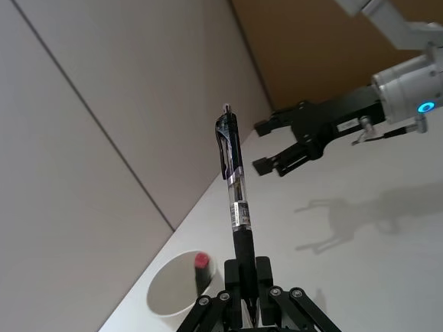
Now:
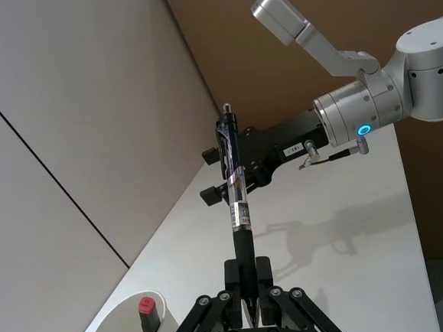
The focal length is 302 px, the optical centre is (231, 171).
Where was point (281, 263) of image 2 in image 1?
[323, 237]
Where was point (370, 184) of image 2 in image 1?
[422, 167]
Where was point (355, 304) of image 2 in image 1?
[396, 282]
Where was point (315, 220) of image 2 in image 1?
[360, 199]
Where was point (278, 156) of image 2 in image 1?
[331, 131]
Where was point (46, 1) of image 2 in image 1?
out of view
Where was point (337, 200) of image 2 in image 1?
[384, 181]
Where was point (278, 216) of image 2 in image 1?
[321, 192]
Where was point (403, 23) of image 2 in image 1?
out of view
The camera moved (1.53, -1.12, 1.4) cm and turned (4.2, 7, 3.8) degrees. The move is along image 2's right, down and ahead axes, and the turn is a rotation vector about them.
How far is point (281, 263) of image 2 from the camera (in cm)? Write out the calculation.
In image 1: (323, 237)
Lens distortion: small
With the camera's turn undone = (323, 237) rotated by (-4.2, -7, -3.8) degrees = (290, 253)
Disparity in y = 253 − 263 = -10 px
Pixels from centre = 253 − 171 = 82 px
Depth = (focal length × move down − pixels from centre × move ahead) ÷ disparity = (302 × (-1.12) − 82 × 1.4) ÷ (-10) = (-338.24 − 114.8) ÷ (-10) = -453.04 ÷ (-10) = 45.3 cm
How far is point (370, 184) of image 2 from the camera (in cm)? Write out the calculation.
In image 1: (422, 167)
Lens distortion: small
With the camera's turn undone = (422, 167) rotated by (-4.2, -7, -3.8) degrees = (374, 178)
Disparity in y = 178 − 184 = -6 px, too small to triangulate
Depth by eye ≈ 55.1 cm
